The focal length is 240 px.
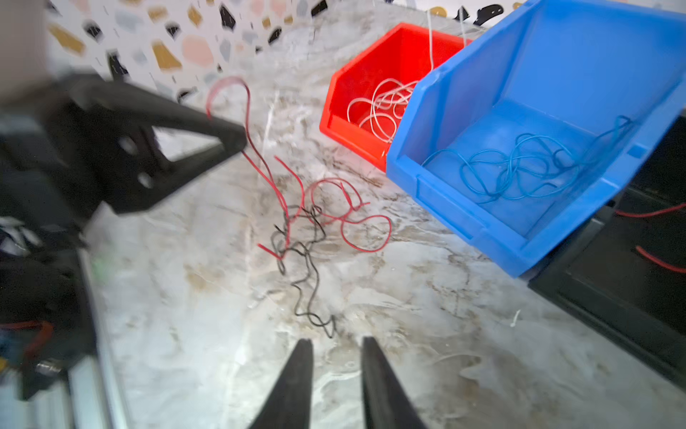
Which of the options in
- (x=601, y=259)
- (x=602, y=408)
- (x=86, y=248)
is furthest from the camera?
(x=86, y=248)

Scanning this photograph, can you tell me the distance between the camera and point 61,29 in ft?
1.264

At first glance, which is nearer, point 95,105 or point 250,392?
point 95,105

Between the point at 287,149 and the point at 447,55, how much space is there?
0.809ft

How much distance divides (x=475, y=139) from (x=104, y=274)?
1.648ft

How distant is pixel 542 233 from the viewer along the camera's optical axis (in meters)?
0.168

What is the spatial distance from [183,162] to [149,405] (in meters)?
0.222

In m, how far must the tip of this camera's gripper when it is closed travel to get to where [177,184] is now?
0.135

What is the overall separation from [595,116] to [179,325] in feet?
1.696

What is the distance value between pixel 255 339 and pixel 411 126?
245 mm

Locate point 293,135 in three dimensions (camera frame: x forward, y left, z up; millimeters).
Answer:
(376, 69, 113)

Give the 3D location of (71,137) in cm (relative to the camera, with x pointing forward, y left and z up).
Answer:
(11.0, 12.3, 3.2)

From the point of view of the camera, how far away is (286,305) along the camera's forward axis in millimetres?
248

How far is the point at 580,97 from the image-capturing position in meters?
0.279

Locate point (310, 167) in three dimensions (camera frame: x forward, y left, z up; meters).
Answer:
(0.337, 0.039, 0.059)

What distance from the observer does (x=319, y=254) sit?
269 mm

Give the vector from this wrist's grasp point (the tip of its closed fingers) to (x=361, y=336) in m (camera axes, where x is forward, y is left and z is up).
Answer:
(0.127, -0.022, -0.056)

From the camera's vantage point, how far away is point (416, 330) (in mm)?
217

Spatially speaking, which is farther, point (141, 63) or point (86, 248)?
point (141, 63)

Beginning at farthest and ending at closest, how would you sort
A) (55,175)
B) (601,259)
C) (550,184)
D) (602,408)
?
(550,184) → (601,259) → (602,408) → (55,175)

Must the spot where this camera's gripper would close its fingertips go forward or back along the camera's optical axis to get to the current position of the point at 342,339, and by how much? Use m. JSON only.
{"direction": "forward", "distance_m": 0.128}

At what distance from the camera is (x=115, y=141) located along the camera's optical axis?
0.124 meters

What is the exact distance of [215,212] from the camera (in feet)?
1.066

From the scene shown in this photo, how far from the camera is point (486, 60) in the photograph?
0.251 m

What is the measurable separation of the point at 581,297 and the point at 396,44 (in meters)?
0.340

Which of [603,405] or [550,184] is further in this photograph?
[550,184]

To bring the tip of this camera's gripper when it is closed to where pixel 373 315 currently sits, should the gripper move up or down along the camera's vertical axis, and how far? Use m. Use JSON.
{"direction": "down", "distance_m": 0.040}
